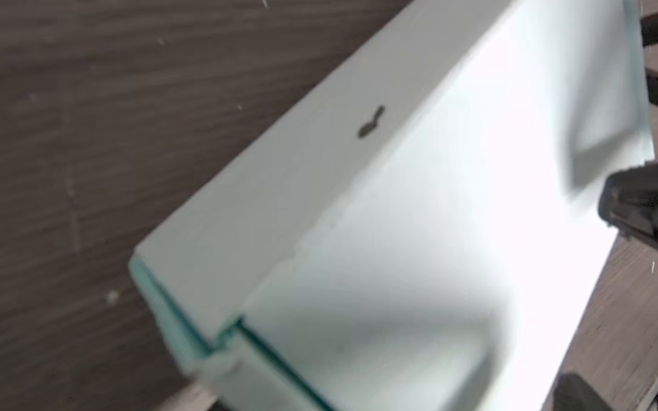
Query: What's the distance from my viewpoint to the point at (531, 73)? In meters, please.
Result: 0.092 m
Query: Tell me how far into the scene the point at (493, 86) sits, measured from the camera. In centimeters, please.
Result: 8.6 cm
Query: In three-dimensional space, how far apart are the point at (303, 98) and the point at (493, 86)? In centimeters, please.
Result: 5.2 cm
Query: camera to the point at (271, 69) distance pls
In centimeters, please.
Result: 10.9 cm
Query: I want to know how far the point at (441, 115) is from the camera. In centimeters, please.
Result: 7.9 cm
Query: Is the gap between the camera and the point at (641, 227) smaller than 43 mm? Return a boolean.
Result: false
